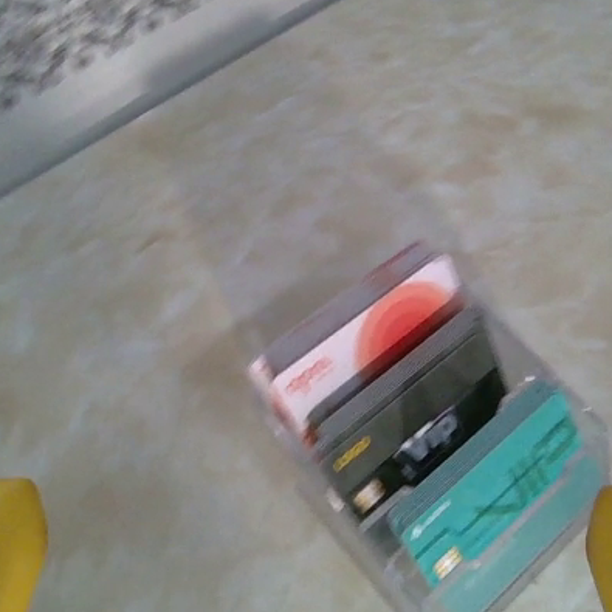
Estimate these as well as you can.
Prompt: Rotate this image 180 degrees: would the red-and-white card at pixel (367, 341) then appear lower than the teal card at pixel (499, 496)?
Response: yes

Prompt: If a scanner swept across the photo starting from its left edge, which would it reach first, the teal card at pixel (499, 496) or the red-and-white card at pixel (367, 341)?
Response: the red-and-white card

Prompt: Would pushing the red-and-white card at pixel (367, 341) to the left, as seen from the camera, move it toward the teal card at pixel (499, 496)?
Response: no

